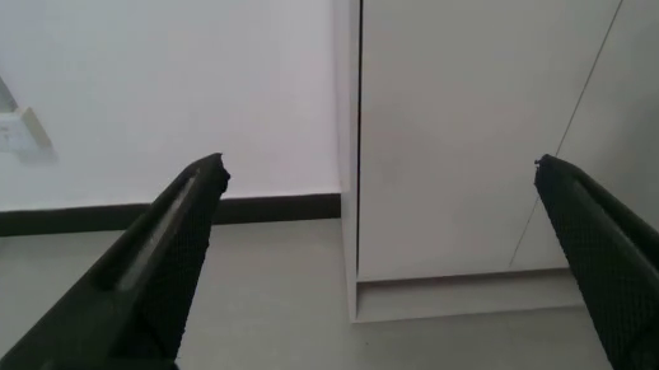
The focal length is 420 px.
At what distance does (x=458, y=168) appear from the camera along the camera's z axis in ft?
1.495

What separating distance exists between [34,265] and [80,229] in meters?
0.092

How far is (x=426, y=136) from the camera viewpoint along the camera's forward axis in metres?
0.423

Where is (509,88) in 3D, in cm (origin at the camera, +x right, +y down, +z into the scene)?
(17.5, -9.4, 39.3)

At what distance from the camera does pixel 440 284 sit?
697 mm

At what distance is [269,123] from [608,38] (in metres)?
0.481

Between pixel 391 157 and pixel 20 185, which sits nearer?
pixel 391 157

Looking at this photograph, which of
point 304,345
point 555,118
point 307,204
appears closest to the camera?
point 555,118

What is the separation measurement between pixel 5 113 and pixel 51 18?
0.175 metres

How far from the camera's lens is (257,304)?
0.695m

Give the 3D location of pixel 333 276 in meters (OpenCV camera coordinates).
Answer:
(0.009, 0.161, 0.731)

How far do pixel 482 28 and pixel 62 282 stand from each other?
2.529 feet

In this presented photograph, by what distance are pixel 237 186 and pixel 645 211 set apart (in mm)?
631

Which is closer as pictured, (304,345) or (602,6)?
(602,6)

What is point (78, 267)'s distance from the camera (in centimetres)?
75.5

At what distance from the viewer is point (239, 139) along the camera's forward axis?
705mm

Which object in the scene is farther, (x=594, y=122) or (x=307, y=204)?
(x=307, y=204)

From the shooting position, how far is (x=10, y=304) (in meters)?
0.712

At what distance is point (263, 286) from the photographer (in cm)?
72.0

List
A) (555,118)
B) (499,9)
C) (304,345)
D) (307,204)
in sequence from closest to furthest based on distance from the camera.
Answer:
(499,9) → (555,118) → (304,345) → (307,204)

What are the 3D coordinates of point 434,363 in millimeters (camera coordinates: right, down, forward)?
(160, 271, 622)

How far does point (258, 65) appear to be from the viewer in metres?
0.624

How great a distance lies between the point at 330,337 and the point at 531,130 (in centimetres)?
43.0
